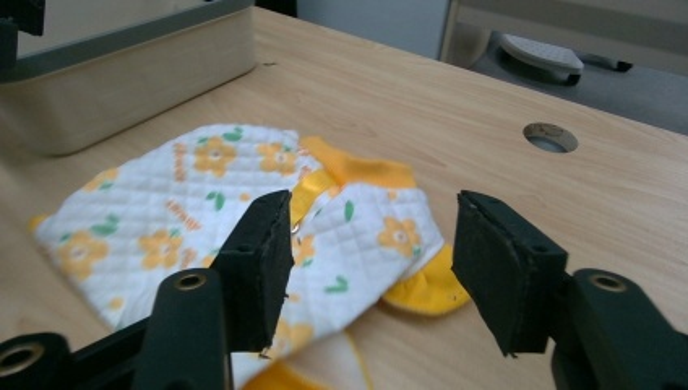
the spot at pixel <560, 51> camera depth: 157 centimetres.
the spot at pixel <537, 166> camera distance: 31 centimetres.
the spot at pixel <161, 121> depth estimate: 35 centimetres.
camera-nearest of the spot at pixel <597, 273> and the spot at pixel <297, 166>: The spot at pixel <597, 273>.
